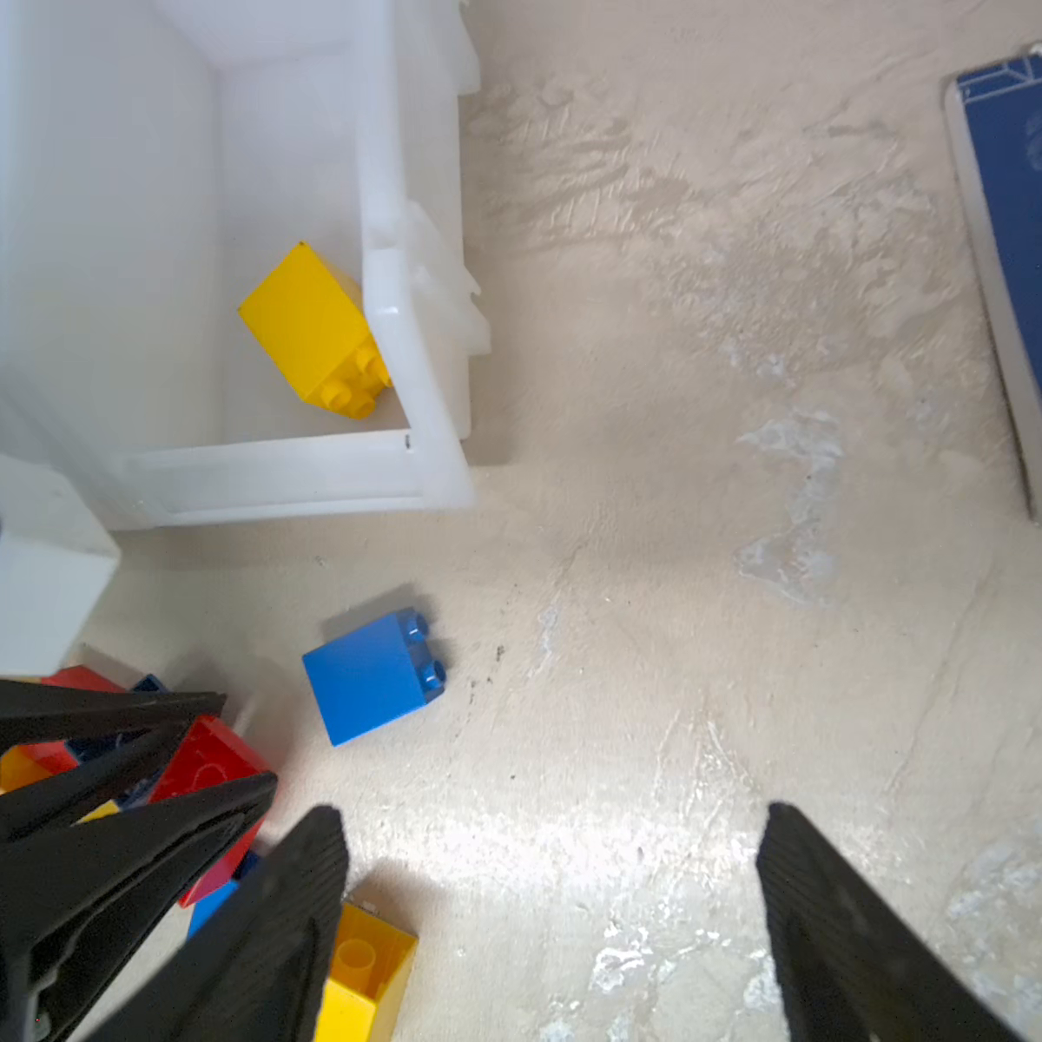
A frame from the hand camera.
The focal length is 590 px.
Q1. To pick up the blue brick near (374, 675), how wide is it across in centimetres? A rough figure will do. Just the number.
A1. 4

